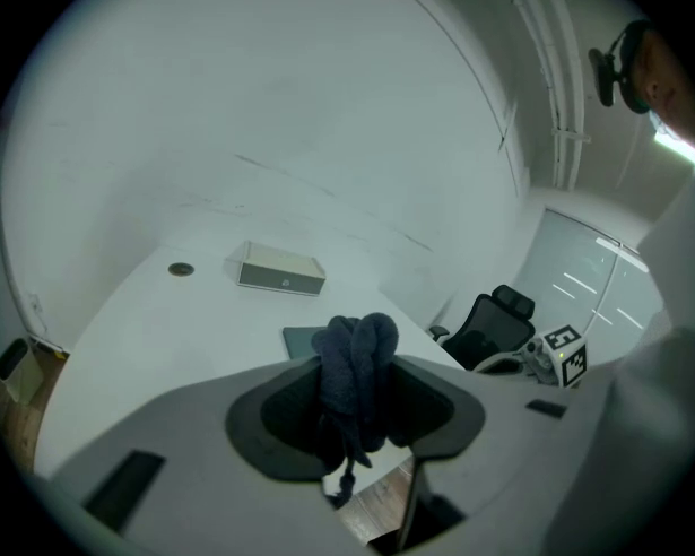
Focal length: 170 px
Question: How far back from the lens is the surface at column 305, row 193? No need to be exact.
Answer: about 18 inches

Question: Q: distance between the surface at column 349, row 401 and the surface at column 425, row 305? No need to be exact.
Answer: about 45 inches

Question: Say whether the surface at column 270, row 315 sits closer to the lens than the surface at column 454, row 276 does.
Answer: yes

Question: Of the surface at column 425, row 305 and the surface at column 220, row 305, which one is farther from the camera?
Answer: the surface at column 425, row 305

